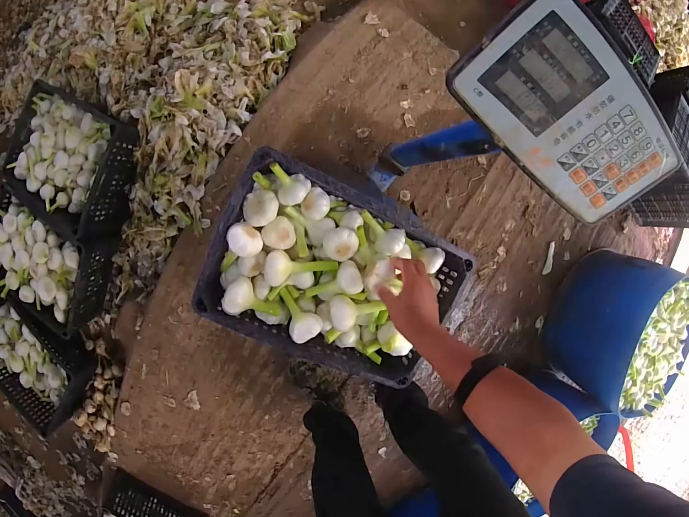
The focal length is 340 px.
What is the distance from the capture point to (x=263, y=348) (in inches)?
36.48

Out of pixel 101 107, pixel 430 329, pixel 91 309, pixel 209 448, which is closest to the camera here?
pixel 430 329

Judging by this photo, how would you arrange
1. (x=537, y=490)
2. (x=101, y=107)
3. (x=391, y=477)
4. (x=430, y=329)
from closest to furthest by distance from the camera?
(x=537, y=490) < (x=430, y=329) < (x=101, y=107) < (x=391, y=477)

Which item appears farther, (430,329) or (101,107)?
(101,107)

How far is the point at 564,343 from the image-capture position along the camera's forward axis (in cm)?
103.4

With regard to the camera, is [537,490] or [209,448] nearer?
[537,490]

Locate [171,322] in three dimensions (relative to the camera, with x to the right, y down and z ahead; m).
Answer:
(-0.486, 0.173, 0.847)

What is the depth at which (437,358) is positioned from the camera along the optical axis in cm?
42.9

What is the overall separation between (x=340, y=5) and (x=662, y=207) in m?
1.581

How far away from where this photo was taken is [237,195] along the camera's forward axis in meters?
0.516

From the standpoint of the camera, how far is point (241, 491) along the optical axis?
39.85 inches

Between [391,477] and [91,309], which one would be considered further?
[391,477]

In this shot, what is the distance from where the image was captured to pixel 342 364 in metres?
0.614

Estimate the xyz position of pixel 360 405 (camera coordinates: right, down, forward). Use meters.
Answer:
(0.043, 0.469, 1.013)

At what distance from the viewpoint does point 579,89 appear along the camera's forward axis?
221mm

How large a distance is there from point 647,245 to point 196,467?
2.385m

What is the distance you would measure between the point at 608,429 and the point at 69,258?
6.647 feet

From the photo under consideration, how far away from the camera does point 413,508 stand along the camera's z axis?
118.2cm

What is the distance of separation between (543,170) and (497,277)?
80.0 centimetres

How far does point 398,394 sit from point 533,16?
3.126ft

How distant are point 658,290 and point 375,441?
1.060m

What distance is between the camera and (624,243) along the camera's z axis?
48.16 inches

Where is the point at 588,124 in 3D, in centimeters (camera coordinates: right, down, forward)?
(22.6, -12.9, 24.0)
